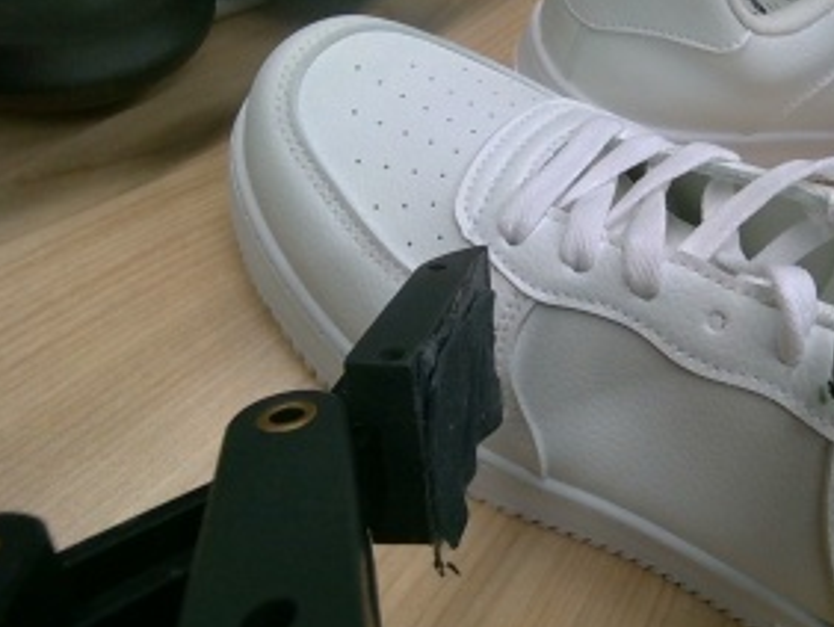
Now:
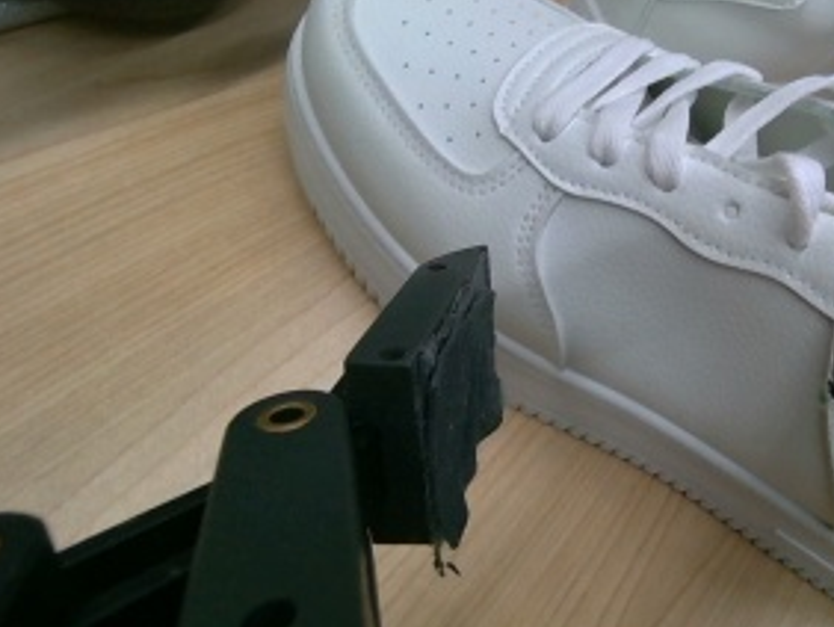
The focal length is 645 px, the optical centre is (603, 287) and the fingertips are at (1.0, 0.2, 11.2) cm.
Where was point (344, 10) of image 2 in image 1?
[288, 101]
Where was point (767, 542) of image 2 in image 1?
out of view
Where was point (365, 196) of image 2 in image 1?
[321, 303]
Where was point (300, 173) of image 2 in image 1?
[250, 269]
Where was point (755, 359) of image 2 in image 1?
[748, 471]
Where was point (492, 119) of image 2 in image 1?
[454, 220]
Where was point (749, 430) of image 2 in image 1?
[744, 537]
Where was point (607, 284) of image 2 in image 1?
[586, 396]
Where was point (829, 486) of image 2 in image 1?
[830, 592]
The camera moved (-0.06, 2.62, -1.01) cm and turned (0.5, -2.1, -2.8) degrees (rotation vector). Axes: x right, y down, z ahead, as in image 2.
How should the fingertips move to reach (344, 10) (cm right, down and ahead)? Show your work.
Match in image 1: (288, 101)
Lens distortion: small
Corrected for the turn = (288, 101) rotated by (-0.5, 2.1, 2.8) degrees = (327, 96)
Shift in y = 96 - 10 = 86 px
Pixels from centre = 96 - 287 = -191 px
Depth = (focal length * move down - pixels from centre * move ahead) / shift = (645 * 2.62 - (-191) * (-1.01)) / 86 = (1689.9 - 192.91) / 86 = 1496.99 / 86 = 17.4 cm
Right of the camera = (x - centre x) * depth / focal length = (344 - 603) * 17.4 / 645 = -7.0 cm
Down from the camera = (y - centre y) * depth / focal length = (10 - 287) * 17.4 / 645 = -7.5 cm
Offset = (right, down, depth) - fingertips = (-7.0, -7.5, 17.4) - (1.0, 0.2, 11.2) = (-8.0, -7.7, 6.2) cm
If I closed now, would that point be between the fingertips? no
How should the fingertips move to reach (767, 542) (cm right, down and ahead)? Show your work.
Match in image 1: out of view, so can't triangulate
Depth by eye ~ 18.6 cm
Right of the camera = (x - centre x) * depth / focal length = (767 - 603) * 18.6 / 645 = 4.7 cm
Down from the camera = (y - centre y) * depth / focal length = (542 - 287) * 18.6 / 645 = 7.4 cm
Offset = (right, down, depth) - fingertips = (4.7, 7.4, 18.6) - (1.0, 0.2, 11.2) = (3.7, 7.2, 7.4) cm
If I closed now, would that point be between the fingertips? no
